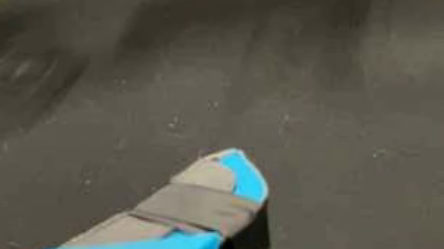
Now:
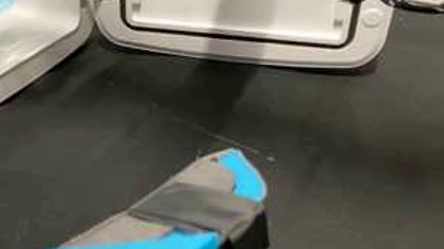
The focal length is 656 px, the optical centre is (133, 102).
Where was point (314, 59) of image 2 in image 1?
out of view
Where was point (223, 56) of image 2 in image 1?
out of view
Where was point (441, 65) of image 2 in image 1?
out of view
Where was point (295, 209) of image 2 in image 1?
out of view
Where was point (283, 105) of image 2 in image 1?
out of view
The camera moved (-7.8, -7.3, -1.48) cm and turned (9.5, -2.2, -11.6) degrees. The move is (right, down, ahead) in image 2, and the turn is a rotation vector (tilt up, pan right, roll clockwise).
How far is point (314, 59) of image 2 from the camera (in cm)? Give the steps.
Match in image 1: out of view, so can't triangulate
Depth by eye ≈ 61.8 cm
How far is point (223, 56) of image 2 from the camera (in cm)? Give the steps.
Match in image 1: out of view, so can't triangulate
Depth by eye ≈ 64.5 cm
